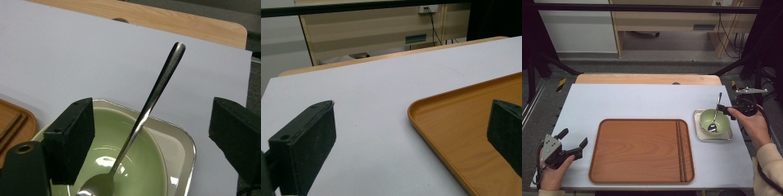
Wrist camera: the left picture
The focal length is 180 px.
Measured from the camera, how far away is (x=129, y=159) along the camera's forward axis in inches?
7.30

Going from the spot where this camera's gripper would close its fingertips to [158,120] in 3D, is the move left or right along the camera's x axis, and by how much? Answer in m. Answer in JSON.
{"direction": "right", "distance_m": 0.020}

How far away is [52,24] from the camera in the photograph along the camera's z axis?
1.147ft

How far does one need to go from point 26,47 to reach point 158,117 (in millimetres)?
265

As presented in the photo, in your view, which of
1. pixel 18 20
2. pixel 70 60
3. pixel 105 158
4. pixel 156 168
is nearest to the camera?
pixel 156 168

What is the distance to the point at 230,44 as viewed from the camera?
1.032 feet

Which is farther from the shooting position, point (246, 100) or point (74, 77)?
point (74, 77)

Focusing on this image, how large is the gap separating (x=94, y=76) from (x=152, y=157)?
0.166 metres

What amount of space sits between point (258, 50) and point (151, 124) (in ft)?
3.914

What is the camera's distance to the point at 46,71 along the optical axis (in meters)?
0.285

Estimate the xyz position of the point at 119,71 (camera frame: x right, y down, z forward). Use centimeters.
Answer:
(-1.7, -4.1, 27.3)

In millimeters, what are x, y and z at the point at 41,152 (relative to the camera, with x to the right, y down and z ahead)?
(-32, 19, 64)

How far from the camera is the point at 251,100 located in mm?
904

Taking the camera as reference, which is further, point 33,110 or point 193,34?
point 193,34

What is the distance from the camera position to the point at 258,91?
92.6cm

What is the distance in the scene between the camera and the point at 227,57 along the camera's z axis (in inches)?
10.67

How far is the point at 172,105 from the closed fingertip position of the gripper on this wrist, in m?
0.131

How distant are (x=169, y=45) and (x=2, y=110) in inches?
10.55

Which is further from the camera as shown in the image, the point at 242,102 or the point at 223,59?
the point at 223,59

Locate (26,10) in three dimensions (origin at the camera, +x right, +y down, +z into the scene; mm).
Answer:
(-221, -185, 383)

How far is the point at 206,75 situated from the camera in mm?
256

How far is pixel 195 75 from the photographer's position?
0.847 ft

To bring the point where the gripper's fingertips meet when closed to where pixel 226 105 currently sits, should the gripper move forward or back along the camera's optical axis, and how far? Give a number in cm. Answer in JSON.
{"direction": "back", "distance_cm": 2.8}

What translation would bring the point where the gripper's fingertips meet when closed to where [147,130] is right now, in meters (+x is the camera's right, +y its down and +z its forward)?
(0.001, 0.021, 0.037)

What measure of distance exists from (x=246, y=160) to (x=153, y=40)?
0.872 ft

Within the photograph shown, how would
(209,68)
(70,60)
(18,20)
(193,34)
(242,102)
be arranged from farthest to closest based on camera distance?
(18,20) → (193,34) → (70,60) → (209,68) → (242,102)

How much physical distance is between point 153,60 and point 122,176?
0.175m
